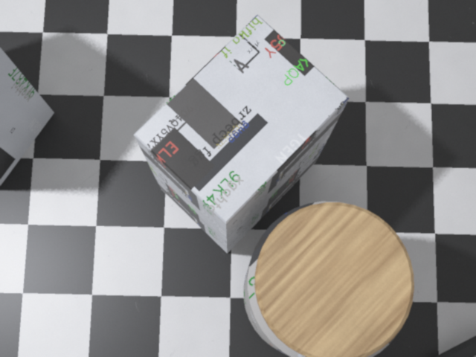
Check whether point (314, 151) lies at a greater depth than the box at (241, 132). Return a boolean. true
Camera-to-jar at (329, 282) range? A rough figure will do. From where the picture was taken, the jar at (329, 282) is about 37 centimetres away.
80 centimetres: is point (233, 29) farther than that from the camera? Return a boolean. false
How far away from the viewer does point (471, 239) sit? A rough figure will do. Point (471, 239) is at a depth of 53 centimetres.
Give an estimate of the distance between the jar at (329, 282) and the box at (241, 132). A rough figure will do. The distance separating the jar at (329, 282) and the box at (241, 132) is roughly 9 centimetres.
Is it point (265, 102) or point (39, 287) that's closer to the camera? In the depth comparison of point (265, 102) and point (39, 287), the closer one is point (265, 102).
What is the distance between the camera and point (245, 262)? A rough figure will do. Point (245, 262) lies at roughly 52 centimetres from the camera.
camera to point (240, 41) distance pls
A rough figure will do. The image puts point (240, 41) at a depth of 39 centimetres.
